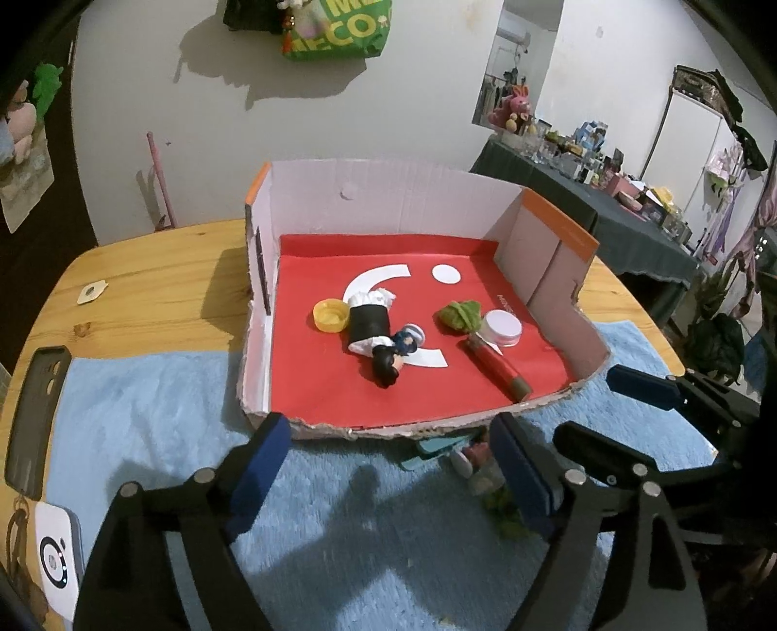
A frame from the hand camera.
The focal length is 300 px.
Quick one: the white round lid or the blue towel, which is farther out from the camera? The white round lid, it's more distant.
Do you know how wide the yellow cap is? Roughly 3.1 centimeters.
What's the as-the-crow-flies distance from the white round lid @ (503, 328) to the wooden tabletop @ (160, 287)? Looks like 35.9 centimeters.
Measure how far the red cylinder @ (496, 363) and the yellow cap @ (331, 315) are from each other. Somewhere around 14.0 centimeters.
